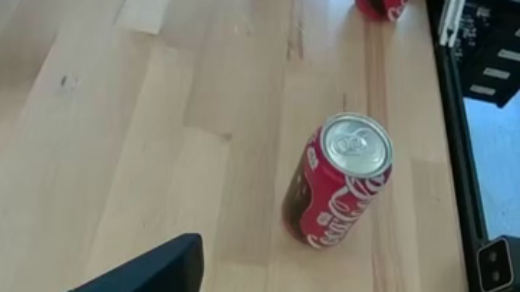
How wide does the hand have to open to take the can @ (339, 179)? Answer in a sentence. The can @ (339, 179) is roughly 60 mm across.
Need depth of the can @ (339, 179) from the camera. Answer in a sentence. The estimated depth of the can @ (339, 179) from the camera is 325 mm.
